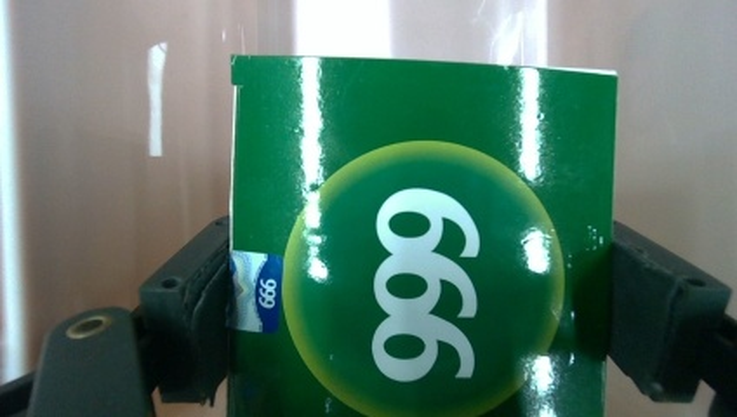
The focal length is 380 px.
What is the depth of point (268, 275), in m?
0.075
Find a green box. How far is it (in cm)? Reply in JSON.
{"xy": [426, 252], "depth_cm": 7.4}
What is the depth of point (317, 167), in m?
0.074
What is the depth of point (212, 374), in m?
0.072
